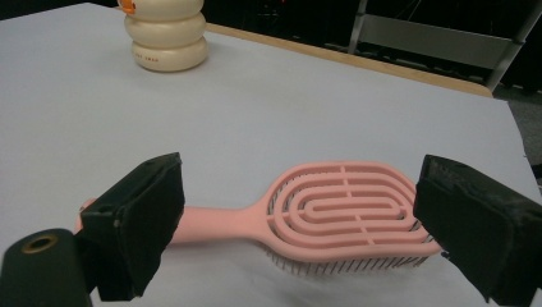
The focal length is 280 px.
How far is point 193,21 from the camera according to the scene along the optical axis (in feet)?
1.155

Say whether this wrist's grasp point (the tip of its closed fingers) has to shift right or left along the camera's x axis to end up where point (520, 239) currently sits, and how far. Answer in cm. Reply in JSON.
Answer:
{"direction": "right", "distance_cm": 4.3}

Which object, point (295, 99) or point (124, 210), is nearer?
point (124, 210)

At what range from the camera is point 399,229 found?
16.7 centimetres

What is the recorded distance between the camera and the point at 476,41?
1362 mm

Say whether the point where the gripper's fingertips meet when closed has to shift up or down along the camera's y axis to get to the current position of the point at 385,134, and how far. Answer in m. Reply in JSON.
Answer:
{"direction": "up", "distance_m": 0.026}

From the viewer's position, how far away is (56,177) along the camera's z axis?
0.737 feet

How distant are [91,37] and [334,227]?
0.501m

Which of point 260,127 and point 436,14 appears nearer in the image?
point 260,127

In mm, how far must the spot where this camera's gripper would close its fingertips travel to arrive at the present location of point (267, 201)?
78

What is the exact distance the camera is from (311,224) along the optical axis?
169 mm

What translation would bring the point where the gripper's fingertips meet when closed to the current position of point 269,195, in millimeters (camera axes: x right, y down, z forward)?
(-10, 22, 76)

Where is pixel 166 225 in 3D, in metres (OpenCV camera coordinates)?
(-0.030, 0.021, 0.080)

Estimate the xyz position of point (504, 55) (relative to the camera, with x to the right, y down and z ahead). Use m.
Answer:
(1.107, -0.461, 1.307)

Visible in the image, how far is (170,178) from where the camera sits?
3.25 inches

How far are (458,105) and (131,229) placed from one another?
0.399 metres

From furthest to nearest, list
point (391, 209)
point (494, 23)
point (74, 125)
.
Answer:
point (494, 23) > point (74, 125) > point (391, 209)

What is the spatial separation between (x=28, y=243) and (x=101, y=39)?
1.649ft

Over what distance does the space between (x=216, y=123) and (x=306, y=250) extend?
0.583 feet

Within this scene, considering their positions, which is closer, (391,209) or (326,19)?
(391,209)

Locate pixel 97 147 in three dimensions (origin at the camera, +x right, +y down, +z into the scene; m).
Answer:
(-0.159, -0.005, 0.254)

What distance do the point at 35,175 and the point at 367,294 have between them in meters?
0.266

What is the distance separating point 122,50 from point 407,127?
0.417m

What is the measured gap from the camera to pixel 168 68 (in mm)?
364

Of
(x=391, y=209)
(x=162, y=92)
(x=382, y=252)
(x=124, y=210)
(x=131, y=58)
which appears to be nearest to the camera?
(x=124, y=210)

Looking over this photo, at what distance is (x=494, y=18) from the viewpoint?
1.451m

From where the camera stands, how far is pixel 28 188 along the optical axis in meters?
0.215
